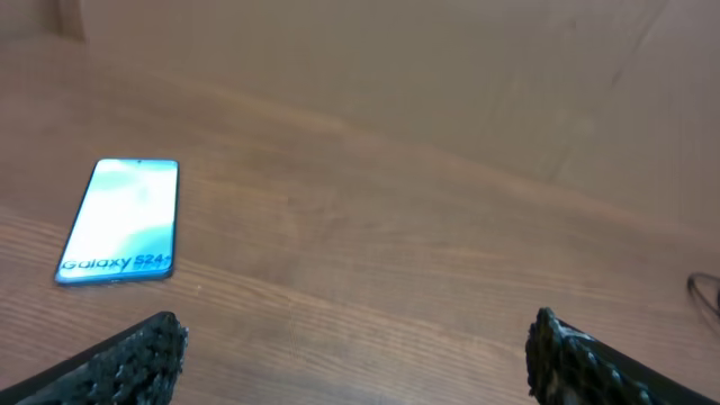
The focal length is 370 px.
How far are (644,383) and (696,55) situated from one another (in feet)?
2.196

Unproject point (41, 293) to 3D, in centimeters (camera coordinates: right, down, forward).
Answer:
(-22.1, 6.2, 25.0)

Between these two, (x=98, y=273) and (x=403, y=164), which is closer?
(x=98, y=273)

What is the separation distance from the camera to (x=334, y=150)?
0.524m

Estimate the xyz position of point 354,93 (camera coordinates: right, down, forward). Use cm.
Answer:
(-1.0, -17.7, 59.5)

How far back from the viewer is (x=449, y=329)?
317 millimetres

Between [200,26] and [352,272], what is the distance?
0.474 m

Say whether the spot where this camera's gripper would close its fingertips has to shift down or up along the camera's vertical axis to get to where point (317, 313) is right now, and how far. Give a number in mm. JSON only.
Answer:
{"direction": "down", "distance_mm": 55}

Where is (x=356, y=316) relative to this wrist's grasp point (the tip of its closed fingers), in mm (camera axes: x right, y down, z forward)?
(-3, 60, 208)

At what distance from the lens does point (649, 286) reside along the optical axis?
45.2 centimetres

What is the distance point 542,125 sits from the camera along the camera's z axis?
0.590 metres

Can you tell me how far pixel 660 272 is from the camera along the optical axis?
0.485m

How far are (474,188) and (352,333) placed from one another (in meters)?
0.331

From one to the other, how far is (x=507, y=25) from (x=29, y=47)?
0.698 metres

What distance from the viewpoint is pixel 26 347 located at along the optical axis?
221mm

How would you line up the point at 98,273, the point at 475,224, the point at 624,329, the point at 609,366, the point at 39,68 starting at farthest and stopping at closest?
1. the point at 39,68
2. the point at 475,224
3. the point at 624,329
4. the point at 98,273
5. the point at 609,366

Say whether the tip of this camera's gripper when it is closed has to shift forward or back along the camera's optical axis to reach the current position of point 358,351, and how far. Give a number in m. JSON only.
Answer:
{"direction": "forward", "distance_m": 0.183}

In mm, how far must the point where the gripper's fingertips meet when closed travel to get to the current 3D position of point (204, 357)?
195

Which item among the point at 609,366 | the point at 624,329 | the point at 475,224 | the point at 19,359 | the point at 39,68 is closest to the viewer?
the point at 609,366

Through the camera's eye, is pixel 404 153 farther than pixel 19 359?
Yes

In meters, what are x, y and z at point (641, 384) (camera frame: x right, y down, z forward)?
(0.047, 0.030, 0.060)

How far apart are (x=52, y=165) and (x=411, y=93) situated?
467 mm

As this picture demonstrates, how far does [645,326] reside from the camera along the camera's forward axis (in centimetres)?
38.8

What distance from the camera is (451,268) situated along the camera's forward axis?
38.4 centimetres

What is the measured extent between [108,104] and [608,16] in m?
0.680

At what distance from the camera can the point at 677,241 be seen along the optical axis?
0.578 m

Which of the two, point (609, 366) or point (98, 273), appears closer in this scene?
point (609, 366)
